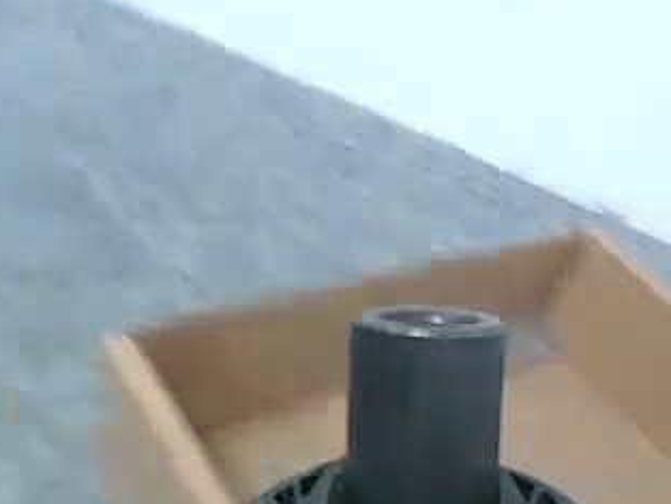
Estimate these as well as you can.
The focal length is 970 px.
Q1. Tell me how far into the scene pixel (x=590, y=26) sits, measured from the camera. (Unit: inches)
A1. roughly 18.4 inches

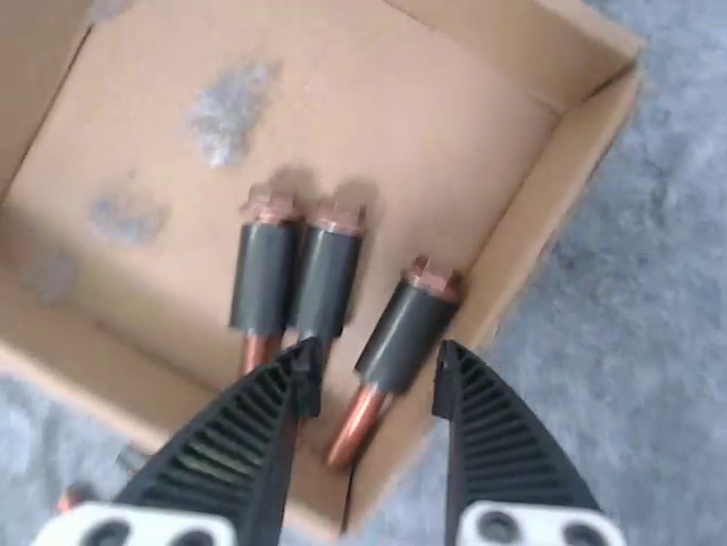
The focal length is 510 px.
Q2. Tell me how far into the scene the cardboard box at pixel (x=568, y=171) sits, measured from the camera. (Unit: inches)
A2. roughly 5.6 inches

